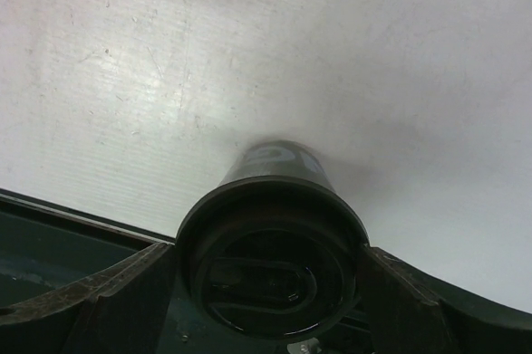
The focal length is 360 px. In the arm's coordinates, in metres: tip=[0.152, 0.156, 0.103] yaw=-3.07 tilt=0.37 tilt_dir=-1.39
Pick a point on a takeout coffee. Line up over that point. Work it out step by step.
Takeout coffee: at (268, 280)
Spot straight below the gripper: (259, 228)
Error right in the picture ≈ 0.005 m
Error up in the picture ≈ -0.017 m
Picture right, in the arm's axes = (cos(yaw), sin(yaw)) = (cos(-3.07), sin(-3.07)) = (-0.997, -0.072)
Picture up, in the arm's axes = (-sin(yaw), cos(yaw)) = (0.072, -0.997)
Move = error right * picture right + error up * picture up = 0.005 * (-0.997, -0.072) + (-0.017) * (0.072, -0.997) = (-0.006, 0.017) m
Target = tip + move = (0.152, 0.156) + (-0.006, 0.017) = (0.146, 0.173) m
Distance to move = sqrt((-0.006)^2 + 0.017^2) = 0.018 m
Lined up before the move (within 0.02 m)? 0.018 < 0.02, so yes
